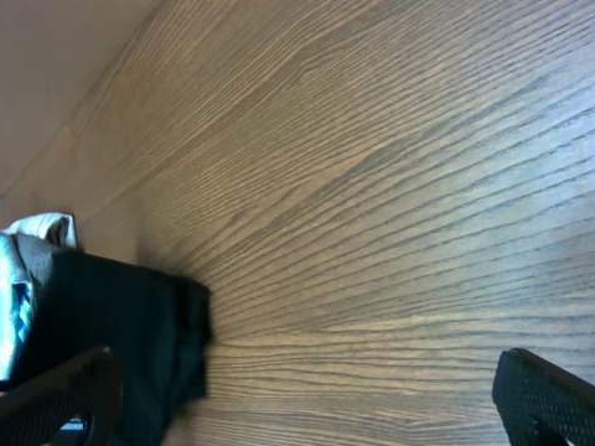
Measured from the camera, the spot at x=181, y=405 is 48.8 cm away.
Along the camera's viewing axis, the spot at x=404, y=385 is 28.8 cm out.
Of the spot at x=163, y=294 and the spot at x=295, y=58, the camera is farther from the spot at x=163, y=294.
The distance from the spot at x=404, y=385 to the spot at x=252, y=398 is 17.5 cm.
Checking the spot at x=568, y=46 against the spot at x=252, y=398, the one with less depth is the spot at x=568, y=46.
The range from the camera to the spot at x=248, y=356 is 39.9 cm.
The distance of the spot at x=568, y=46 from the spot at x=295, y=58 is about 19.3 cm.
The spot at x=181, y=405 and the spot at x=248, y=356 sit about 15.6 cm from each other.
